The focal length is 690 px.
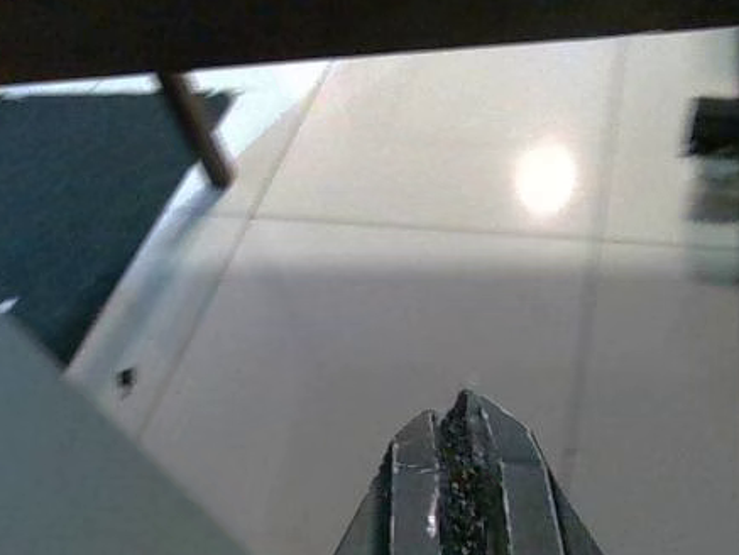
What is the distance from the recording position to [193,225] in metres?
1.198

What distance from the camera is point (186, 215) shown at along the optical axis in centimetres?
121.9

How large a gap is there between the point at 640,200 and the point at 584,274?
0.522 feet

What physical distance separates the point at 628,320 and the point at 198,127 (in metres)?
0.740

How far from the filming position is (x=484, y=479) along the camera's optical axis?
0.273 ft

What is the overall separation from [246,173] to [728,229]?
0.791 metres

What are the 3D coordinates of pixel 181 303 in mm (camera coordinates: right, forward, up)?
(-297, 1081, -42)

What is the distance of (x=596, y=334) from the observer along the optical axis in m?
0.888

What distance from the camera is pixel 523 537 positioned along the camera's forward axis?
0.074 m

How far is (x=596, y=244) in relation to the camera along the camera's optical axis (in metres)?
0.978

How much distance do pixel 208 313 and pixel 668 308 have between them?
0.655 m

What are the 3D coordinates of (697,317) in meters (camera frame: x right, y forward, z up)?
(0.416, 0.875, -0.051)

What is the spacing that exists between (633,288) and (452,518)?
2.985ft

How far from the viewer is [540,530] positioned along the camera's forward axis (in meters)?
0.074

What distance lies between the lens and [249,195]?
47.82 inches

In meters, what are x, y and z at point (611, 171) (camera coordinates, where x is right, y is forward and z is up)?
(0.368, 1.062, 0.161)

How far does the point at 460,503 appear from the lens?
0.080m
